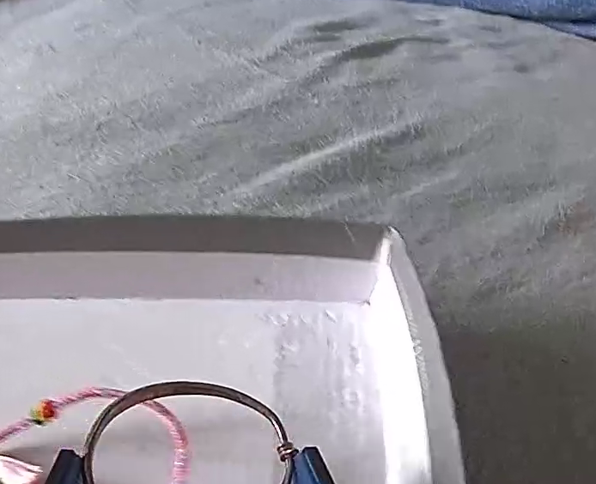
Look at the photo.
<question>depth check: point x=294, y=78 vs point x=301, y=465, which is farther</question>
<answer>Point x=294, y=78</answer>
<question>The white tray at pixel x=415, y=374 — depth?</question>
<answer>Approximately 0.137 m</answer>
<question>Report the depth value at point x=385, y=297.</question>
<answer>Approximately 0.170 m</answer>
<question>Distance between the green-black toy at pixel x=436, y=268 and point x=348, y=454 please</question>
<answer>I don't see the green-black toy anywhere in the frame.</answer>
